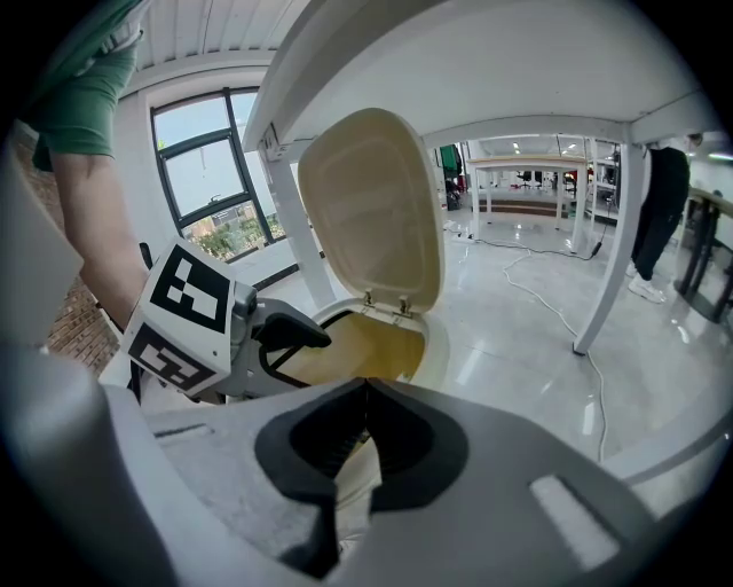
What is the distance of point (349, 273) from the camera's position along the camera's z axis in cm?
27.6

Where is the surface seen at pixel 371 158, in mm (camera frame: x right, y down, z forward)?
(2, -126, 137)

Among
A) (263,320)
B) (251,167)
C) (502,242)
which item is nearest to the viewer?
(263,320)

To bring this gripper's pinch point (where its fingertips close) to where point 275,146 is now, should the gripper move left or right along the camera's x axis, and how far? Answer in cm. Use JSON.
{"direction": "left", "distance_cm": 16.1}

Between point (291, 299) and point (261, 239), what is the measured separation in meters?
1.144

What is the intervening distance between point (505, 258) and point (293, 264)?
2.135 m

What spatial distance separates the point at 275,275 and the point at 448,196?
143.16 inches

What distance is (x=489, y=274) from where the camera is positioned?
93.8cm

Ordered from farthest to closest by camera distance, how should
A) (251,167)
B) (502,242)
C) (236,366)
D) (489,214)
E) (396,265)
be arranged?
(489,214) > (251,167) > (502,242) > (396,265) > (236,366)

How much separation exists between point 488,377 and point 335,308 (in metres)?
0.533

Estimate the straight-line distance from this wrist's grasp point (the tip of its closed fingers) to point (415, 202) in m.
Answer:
0.147

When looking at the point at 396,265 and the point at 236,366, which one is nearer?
the point at 236,366

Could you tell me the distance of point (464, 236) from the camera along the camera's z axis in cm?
157.1

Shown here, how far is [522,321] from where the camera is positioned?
0.585m

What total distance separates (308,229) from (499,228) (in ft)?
7.220

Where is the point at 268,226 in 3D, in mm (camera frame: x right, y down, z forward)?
(-1238, -829, 1863)

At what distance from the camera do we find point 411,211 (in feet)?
0.481

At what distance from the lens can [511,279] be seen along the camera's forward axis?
2.770ft

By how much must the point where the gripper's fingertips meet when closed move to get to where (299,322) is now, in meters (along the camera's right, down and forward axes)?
(-0.083, -0.016, 0.104)

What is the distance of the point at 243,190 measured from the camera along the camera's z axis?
154.9cm

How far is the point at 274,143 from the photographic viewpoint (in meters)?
0.225

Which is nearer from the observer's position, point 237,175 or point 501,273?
point 501,273

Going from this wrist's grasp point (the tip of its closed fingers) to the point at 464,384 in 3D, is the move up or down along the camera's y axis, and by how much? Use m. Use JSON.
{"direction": "down", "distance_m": 0.235}

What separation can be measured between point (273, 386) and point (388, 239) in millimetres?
193

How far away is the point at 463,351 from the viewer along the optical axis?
57.2cm

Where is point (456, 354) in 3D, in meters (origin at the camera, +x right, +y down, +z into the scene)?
(0.318, 0.223, 0.571)

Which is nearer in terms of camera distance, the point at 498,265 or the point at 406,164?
the point at 406,164
